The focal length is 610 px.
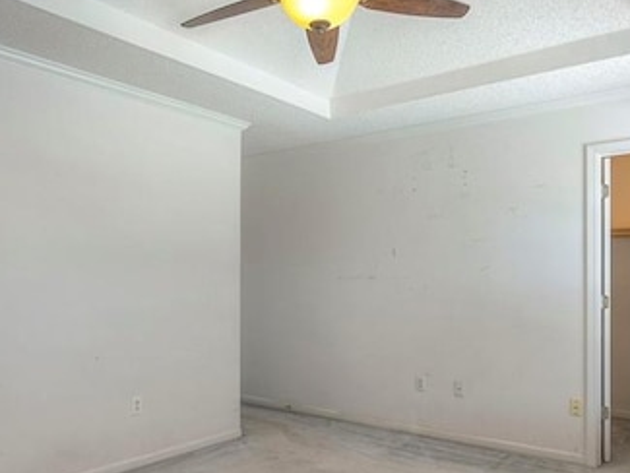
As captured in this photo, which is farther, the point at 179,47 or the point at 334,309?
the point at 334,309

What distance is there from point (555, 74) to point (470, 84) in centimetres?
49

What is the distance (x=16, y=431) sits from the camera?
10.1 feet

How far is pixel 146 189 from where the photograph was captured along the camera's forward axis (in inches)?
155

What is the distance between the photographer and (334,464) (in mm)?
3878

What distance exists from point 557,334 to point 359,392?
1647 mm

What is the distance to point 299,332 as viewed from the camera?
17.8ft

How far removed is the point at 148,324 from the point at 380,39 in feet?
7.66

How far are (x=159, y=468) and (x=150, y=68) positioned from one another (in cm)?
242

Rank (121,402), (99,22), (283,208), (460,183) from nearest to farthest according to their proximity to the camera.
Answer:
1. (99,22)
2. (121,402)
3. (460,183)
4. (283,208)

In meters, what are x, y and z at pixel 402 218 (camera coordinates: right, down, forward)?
(0.67, -0.13, 4.88)

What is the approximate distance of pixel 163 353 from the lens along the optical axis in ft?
13.1

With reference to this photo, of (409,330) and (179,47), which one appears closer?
(179,47)

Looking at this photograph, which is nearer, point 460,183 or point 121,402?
point 121,402

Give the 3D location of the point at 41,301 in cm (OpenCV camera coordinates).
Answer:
(-151, 36, 326)

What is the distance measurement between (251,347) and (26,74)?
3305mm

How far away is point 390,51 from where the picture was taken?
4.04m

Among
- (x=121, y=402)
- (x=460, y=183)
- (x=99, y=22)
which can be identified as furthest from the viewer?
(x=460, y=183)

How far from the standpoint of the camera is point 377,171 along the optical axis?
16.5ft

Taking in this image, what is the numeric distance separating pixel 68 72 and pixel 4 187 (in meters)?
0.76

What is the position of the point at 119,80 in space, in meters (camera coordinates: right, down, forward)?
(-1.17, -0.91, 3.65)

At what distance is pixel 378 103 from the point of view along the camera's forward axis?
4.36 metres

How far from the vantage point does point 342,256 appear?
5210mm
